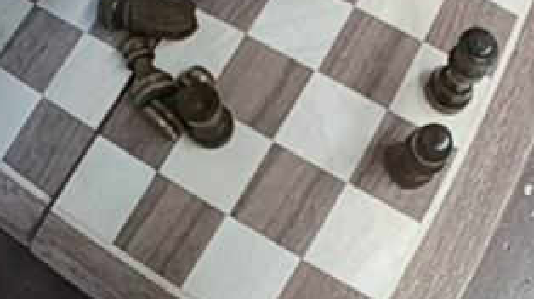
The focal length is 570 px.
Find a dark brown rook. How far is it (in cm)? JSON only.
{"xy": [145, 14], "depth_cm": 20.7}
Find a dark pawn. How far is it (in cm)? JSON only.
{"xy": [417, 158], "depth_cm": 16.2}
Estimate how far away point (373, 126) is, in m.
0.200
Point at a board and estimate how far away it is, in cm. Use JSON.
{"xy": [269, 255], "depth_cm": 19.1}
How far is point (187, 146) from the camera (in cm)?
20.6
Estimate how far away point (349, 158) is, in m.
0.197
